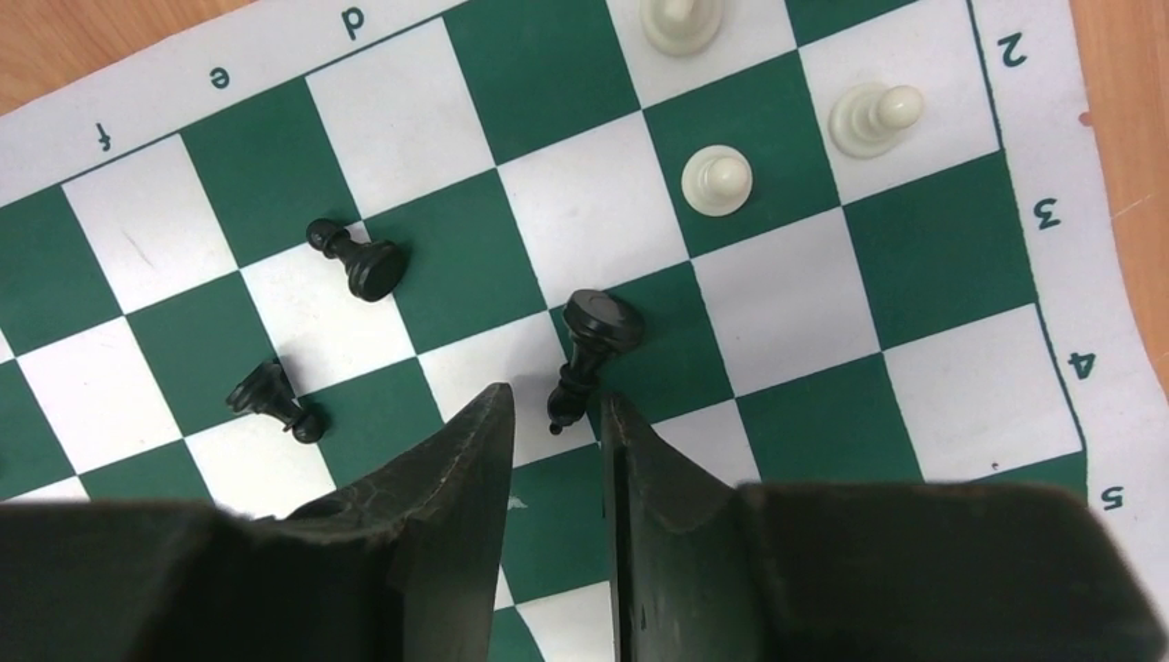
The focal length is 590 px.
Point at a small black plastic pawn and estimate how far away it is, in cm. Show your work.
Location: (261, 396)
Endpoints: (247, 378), (308, 443)
Size in pixels = √((308 - 247)² + (443 - 378)²) = 89 px
Real size ≈ 2.3 cm
Depth = focal length × real size / size in pixels = 590 × 2.3 / 89 = 15.2 cm
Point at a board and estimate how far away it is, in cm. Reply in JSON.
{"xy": [891, 341], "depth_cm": 14.4}
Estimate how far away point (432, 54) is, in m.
0.140
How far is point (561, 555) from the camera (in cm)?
16.2
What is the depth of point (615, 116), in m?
0.139
